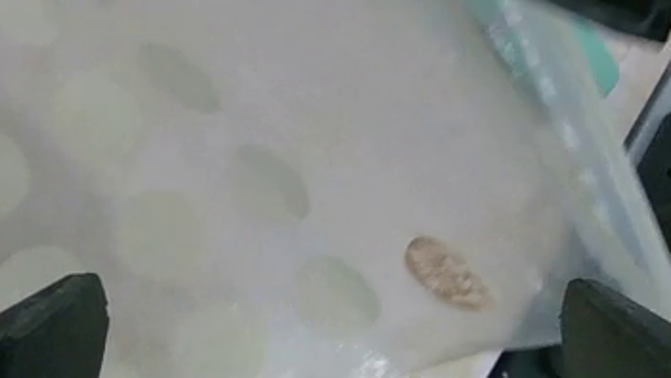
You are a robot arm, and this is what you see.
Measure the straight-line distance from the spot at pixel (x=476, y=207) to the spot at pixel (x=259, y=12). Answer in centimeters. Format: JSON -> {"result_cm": 14.2}
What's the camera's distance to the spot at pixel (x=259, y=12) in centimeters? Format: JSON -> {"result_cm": 37.8}
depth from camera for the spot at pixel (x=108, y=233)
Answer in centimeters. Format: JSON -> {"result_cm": 32.0}
